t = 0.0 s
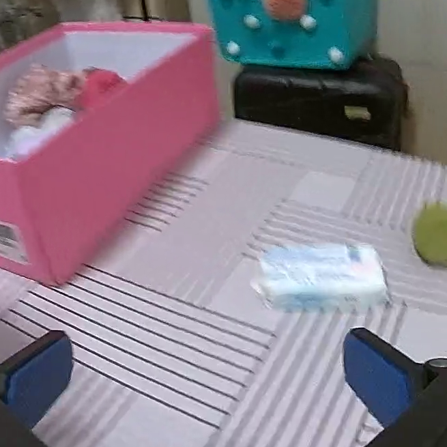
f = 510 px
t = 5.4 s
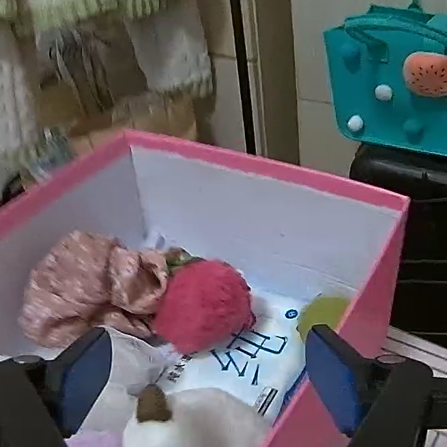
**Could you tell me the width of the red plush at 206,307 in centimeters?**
5.8

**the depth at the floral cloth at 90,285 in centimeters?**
28.8

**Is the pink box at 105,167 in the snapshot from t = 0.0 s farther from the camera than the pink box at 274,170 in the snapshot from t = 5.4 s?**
yes

